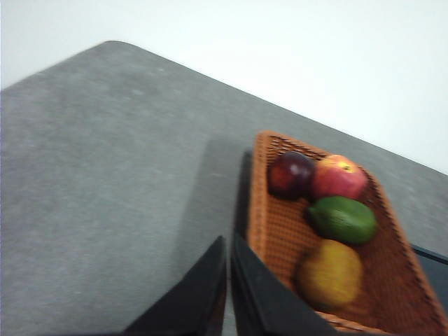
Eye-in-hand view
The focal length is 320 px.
**How far past the fingertips, in the pointing direction, is the yellow-brown fruit (m)? Format: JSON**
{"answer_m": 0.137}

**Along the gripper's pointing direction, how far is the fingertip plane from the red apple (m)? Format: JSON**
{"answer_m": 0.274}

**is the red apple on the gripper's right side
Format: JSON**
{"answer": true}

**Looking at the gripper, is the yellow-brown fruit off to its left or its right? Format: JSON**
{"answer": "right"}

